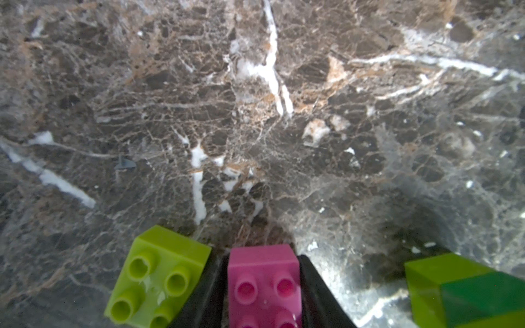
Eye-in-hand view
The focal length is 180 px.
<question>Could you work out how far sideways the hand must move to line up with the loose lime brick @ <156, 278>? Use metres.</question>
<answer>0.04 metres left</answer>
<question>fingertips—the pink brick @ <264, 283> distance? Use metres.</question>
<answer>~0.02 metres</answer>
